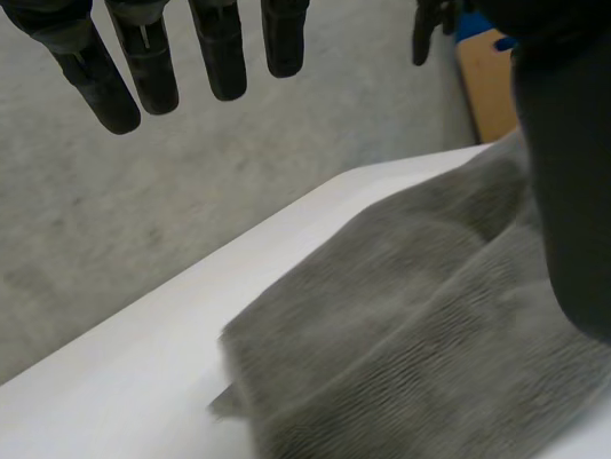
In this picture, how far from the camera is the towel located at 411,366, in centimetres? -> 23.6 cm
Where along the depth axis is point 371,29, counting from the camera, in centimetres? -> 105.1 cm
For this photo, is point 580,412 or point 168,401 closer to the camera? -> point 580,412
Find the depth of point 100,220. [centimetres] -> 64.5 cm
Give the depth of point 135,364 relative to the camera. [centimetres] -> 45.2 cm
